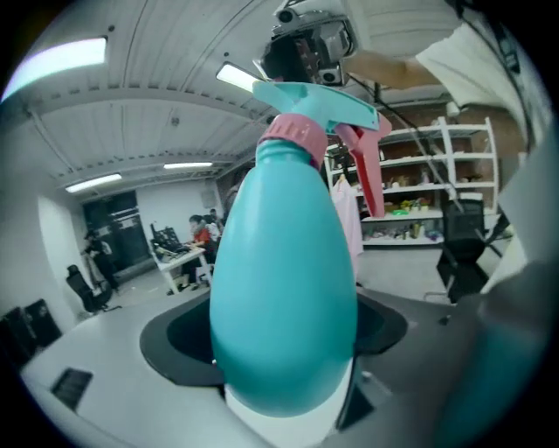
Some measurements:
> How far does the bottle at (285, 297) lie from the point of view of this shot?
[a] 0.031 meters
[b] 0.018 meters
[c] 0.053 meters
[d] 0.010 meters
[c]
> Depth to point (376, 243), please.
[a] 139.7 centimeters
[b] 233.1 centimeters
[b]
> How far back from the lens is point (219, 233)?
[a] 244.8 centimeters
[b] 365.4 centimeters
[a]
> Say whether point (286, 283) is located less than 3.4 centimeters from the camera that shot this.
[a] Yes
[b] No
[b]
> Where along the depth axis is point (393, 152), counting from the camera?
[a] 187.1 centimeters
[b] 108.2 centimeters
[a]
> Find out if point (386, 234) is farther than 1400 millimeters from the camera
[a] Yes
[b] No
[a]
